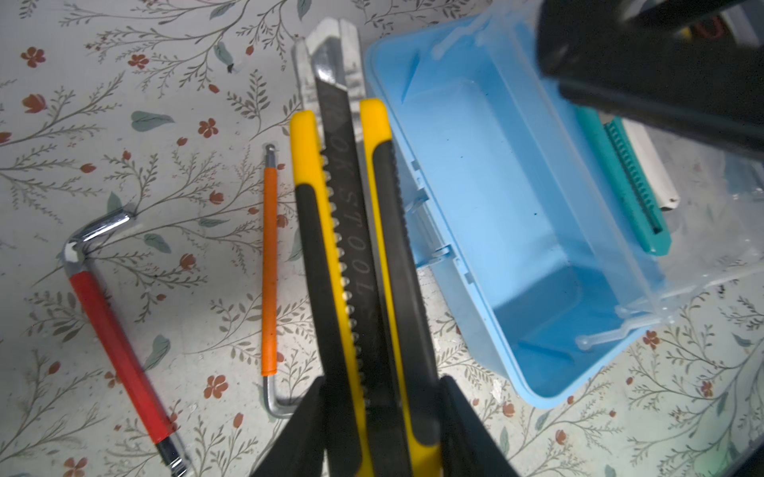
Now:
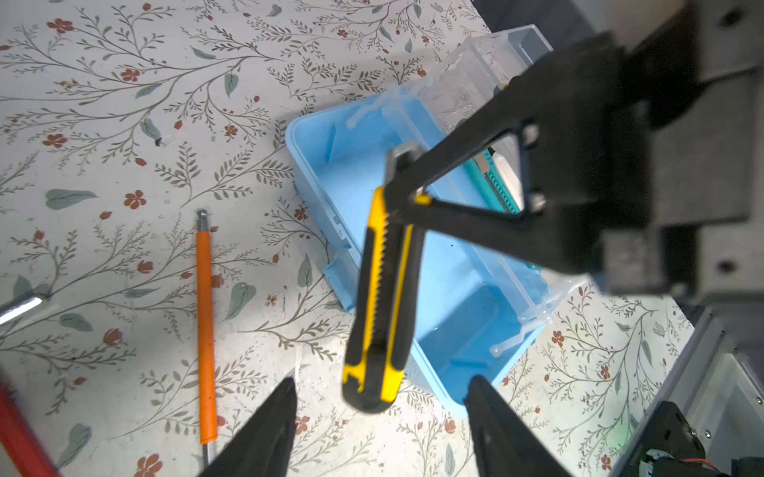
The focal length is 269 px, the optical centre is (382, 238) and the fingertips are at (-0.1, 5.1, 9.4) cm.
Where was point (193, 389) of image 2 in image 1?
[256, 323]
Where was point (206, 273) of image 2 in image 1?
[272, 211]
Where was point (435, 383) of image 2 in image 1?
[509, 363]
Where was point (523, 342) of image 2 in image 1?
[624, 338]
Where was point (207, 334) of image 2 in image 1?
[270, 272]
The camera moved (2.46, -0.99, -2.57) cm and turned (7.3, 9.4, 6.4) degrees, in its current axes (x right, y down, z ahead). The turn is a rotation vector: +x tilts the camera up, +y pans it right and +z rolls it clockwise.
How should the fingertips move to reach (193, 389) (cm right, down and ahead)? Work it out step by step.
In image 1: (256, 323)
Lens distortion: small
With the camera's turn undone = (256, 323) rotated by (-7.3, -9.4, -6.4) degrees = (202, 392)
Disparity in x = 202 - 193 = 9 px, too small to triangulate
Depth by eye ≈ 21.4 cm
Right of the camera ≈ -15.1 cm
Down from the camera ≈ 11.3 cm
From the fingertips = (right, down, depth) - fingertips = (-15.1, 11.3, 21.4) - (-0.1, 5.1, 9.4) = (-15.0, 6.2, 12.0) cm
If I closed now, would that point be between the fingertips? no
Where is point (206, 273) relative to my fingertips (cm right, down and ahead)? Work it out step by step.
In image 1: (272, 211)
Lens distortion: small, but non-square pixels can throw off triangulation
Depth by eye ≈ 23.4 cm
Right of the camera ≈ -15.4 cm
Down from the camera ≈ 2.8 cm
From the fingertips = (right, down, depth) - fingertips = (-15.4, 2.8, 23.4) - (-0.1, 5.1, 9.4) = (-15.3, -2.3, 14.0) cm
If I closed now, would that point be between the fingertips? no
